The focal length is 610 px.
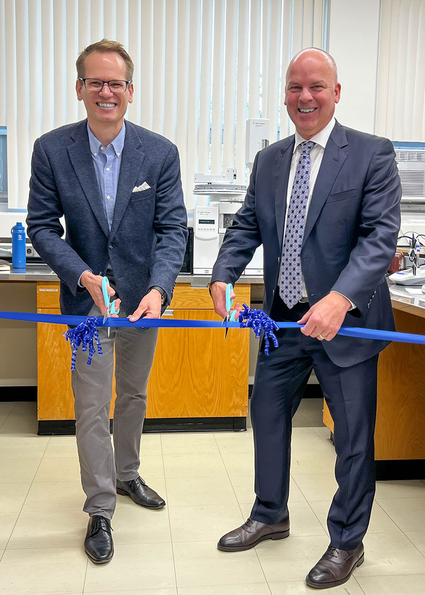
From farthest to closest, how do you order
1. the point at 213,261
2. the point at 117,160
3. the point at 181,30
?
the point at 181,30 > the point at 213,261 > the point at 117,160

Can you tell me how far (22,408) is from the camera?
12.7 ft

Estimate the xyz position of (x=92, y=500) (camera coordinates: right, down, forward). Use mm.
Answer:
(-439, 738, 2213)

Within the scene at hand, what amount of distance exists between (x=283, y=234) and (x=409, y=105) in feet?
9.25

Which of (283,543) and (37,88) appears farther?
(37,88)

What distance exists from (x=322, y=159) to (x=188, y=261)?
1.56 m

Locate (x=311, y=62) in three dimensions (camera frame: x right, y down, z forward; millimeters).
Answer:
(308, -730, 1883)

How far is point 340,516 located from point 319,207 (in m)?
1.01

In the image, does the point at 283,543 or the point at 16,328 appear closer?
the point at 283,543

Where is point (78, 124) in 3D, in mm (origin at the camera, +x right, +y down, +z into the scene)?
(-493, -638, 2236)

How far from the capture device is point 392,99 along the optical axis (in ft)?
14.1

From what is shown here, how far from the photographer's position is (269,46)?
13.8ft

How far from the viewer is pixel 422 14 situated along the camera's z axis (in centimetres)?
423

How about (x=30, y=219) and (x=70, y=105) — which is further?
(x=70, y=105)

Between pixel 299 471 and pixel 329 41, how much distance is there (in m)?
2.87

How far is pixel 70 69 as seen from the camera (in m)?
4.02

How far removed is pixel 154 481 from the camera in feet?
9.19

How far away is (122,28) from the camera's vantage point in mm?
4039

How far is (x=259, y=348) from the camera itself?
2191mm

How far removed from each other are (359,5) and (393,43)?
0.37m

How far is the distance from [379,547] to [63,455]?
1.63 m

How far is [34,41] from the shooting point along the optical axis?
3998 millimetres

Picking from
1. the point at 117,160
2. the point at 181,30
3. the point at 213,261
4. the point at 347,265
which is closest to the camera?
the point at 347,265
